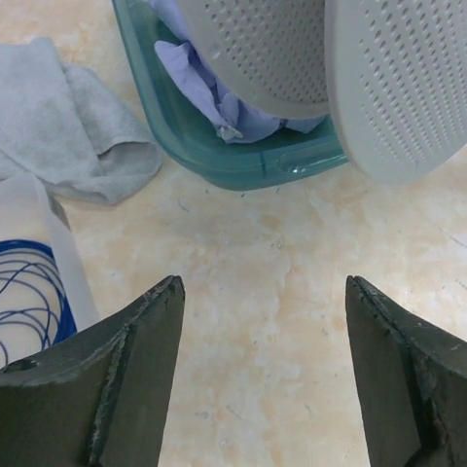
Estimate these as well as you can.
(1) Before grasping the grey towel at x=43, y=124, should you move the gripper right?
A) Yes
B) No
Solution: B
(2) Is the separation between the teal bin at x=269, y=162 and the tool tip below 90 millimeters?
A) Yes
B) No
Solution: B
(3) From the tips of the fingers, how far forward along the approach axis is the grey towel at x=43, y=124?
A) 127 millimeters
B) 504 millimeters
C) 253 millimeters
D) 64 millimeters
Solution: C
